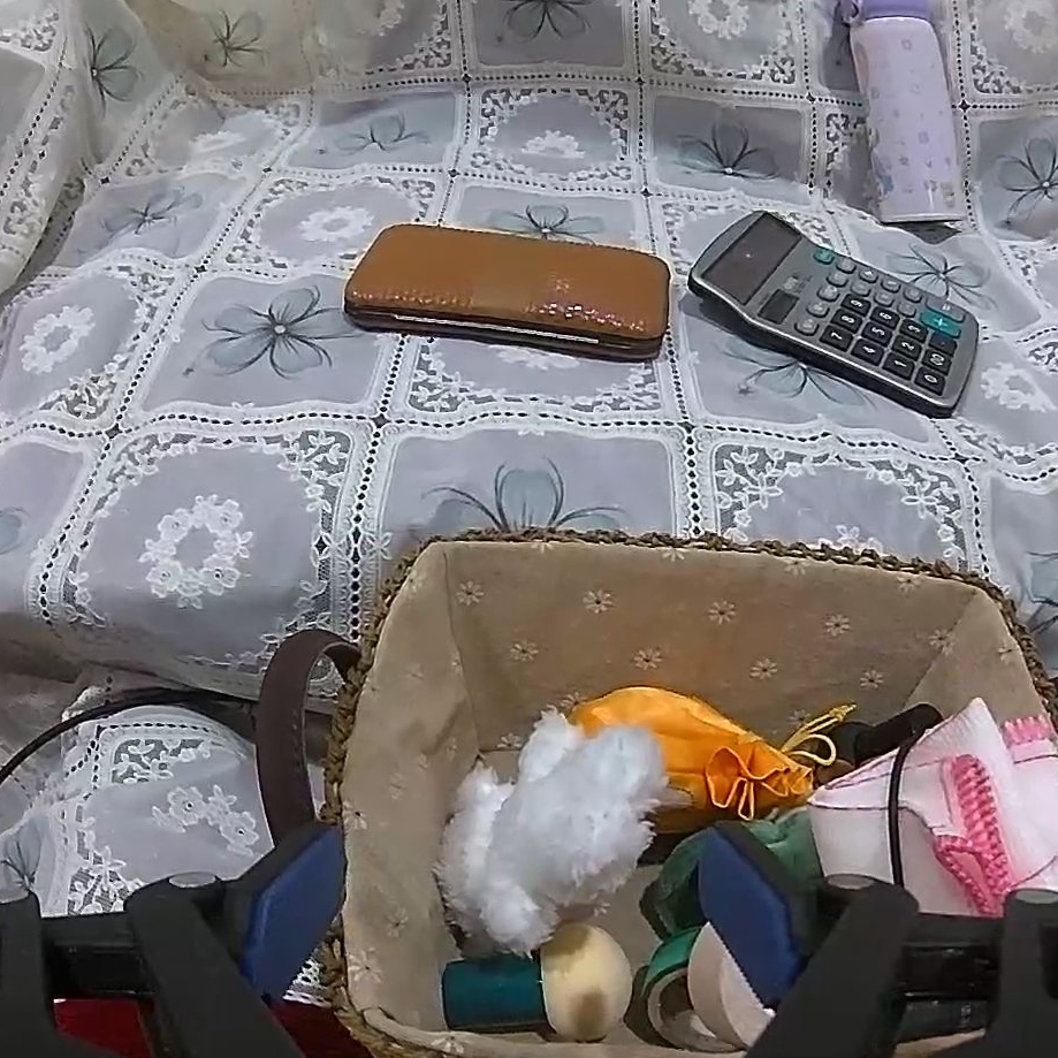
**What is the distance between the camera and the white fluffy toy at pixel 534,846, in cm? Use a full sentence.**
Measured from the camera, the white fluffy toy at pixel 534,846 is 22.2 centimeters away.

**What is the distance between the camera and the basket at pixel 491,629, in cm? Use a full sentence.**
Measured from the camera, the basket at pixel 491,629 is 30.8 centimeters away.

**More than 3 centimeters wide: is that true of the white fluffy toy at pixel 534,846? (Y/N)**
Y

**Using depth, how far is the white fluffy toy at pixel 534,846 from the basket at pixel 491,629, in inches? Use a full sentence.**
distance from the white fluffy toy at pixel 534,846 to the basket at pixel 491,629 is roughly 4.1 inches

